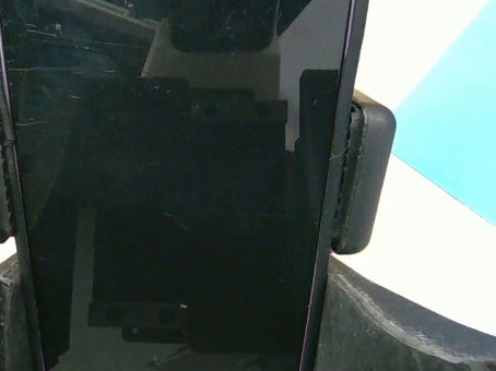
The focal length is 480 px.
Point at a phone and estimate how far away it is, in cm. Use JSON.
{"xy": [175, 43], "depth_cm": 9.1}
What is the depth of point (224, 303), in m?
0.11
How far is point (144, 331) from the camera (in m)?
0.12
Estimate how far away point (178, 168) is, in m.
0.10
